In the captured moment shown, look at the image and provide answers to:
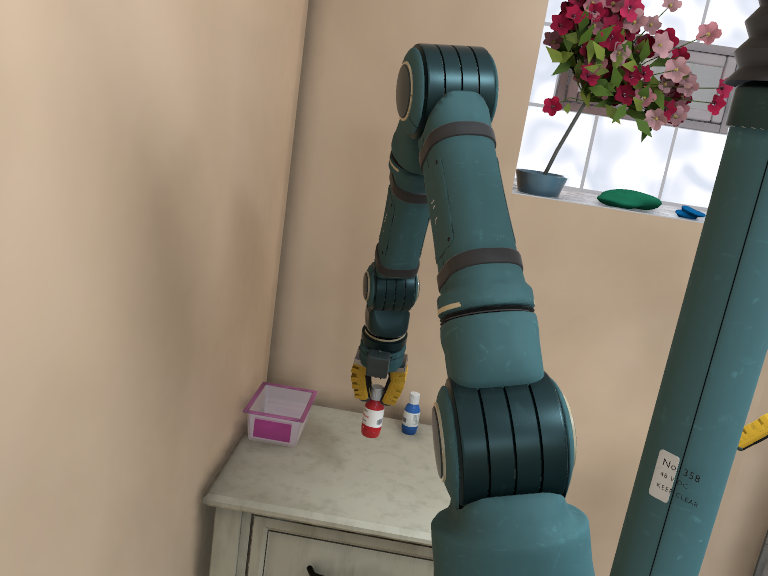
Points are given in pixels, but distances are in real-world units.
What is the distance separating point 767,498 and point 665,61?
91.1 centimetres

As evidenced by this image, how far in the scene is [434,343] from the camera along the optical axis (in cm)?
140.6

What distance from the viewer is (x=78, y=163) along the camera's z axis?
55.0cm

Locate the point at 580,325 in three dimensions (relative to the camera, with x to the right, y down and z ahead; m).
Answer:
(0.392, 0.075, 1.370)

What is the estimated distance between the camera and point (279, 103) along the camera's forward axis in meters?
1.175

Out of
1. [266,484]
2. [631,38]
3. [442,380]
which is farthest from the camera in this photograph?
[442,380]

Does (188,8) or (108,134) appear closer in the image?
(108,134)

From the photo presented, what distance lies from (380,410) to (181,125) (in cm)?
54.8

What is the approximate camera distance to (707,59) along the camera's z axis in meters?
1.490

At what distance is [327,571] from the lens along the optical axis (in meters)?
1.110

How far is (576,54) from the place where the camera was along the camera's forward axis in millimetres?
1305

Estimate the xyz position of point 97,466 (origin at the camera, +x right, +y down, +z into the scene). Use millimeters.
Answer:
(-284, 177, 680)

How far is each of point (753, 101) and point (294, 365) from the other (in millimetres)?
1168

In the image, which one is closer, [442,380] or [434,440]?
[434,440]

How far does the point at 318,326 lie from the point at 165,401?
23.21 inches

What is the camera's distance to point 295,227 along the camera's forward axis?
4.502 feet

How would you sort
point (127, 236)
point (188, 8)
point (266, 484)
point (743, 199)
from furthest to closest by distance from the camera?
point (266, 484), point (188, 8), point (127, 236), point (743, 199)

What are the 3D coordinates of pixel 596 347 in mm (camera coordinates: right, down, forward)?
(426, 119, 1378)

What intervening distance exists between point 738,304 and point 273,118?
0.901 meters

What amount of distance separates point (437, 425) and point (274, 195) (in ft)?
2.469

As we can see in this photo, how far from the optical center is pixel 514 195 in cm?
132.0

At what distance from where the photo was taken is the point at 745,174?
1.254 feet

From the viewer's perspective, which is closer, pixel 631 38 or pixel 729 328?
pixel 729 328
